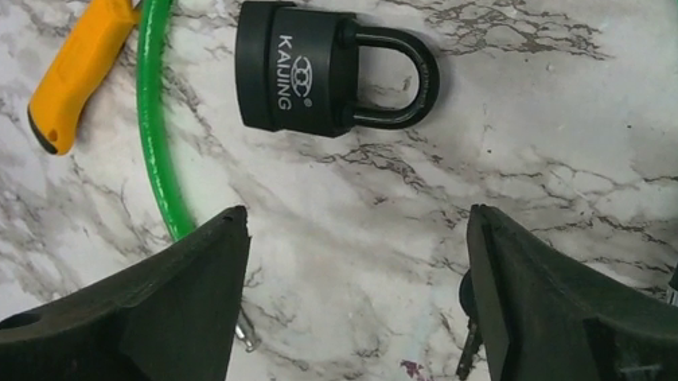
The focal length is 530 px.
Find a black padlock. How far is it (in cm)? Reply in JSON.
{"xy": [295, 53], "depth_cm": 21.7}
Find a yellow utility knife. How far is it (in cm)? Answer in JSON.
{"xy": [106, 22], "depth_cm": 28.5}
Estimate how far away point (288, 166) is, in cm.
26.7
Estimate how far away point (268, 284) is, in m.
0.293
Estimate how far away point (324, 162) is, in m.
0.255
